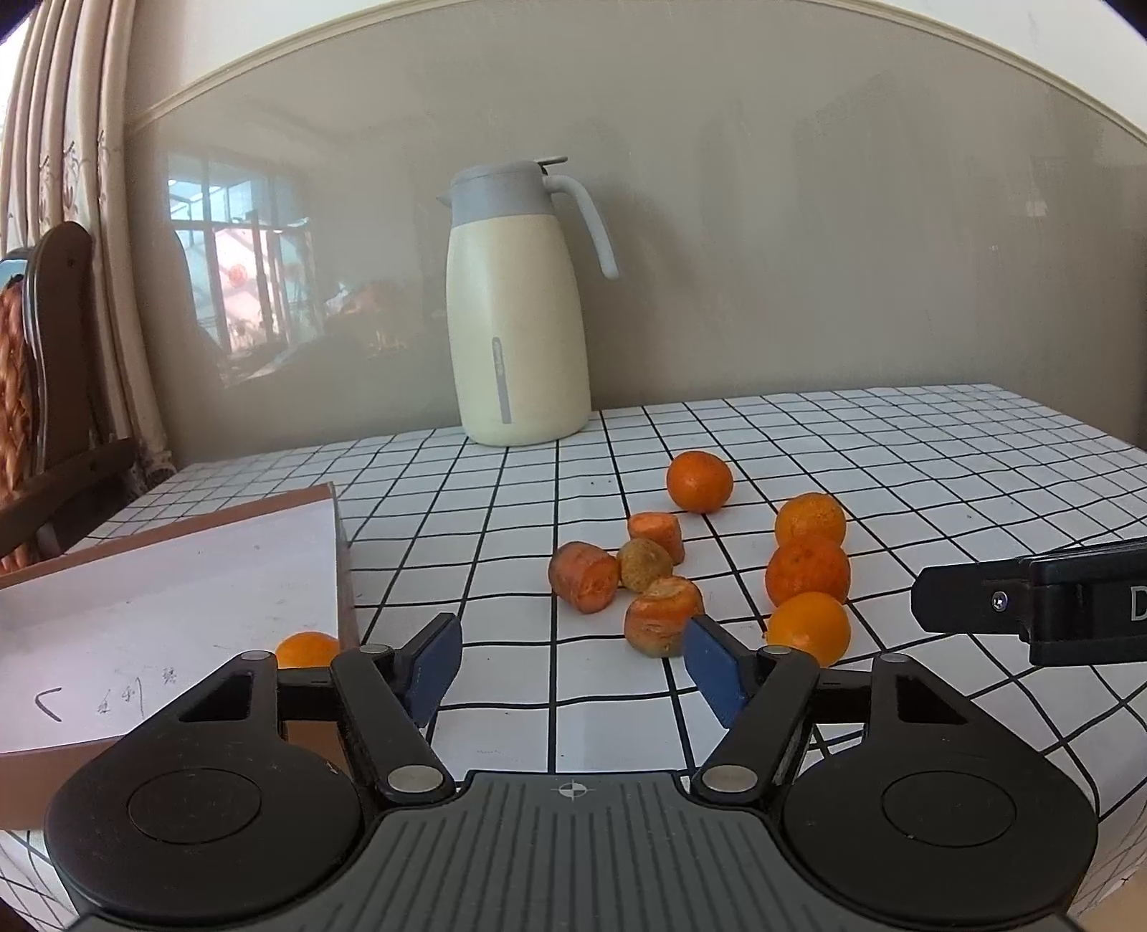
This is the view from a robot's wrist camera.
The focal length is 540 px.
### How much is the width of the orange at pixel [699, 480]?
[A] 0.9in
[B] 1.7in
B

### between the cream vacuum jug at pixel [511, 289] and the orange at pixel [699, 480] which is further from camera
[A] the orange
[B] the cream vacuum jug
B

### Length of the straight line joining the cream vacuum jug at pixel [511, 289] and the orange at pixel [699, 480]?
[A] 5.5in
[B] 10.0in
B

